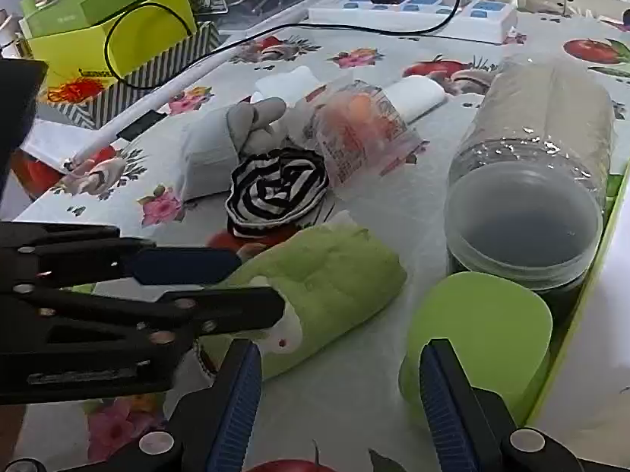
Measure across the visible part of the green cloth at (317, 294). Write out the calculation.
Actual span ≈ 5.2 cm
Edge pixels: (286, 240), (340, 334)
Span in pixels = √((340 - 286)² + (334 - 240)²) = 108 px
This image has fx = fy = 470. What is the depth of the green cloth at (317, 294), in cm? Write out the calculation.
Depth = focal length · actual span / span in pixels = 470 · 5.2 / 108 = 22.6 cm
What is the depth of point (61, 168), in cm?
44.5
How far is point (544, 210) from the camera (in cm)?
18.6
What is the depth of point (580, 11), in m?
0.483
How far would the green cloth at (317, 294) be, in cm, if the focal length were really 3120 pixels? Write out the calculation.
Depth = focal length · actual span / span in pixels = 3120 · 5.2 / 108 = 150.2 cm
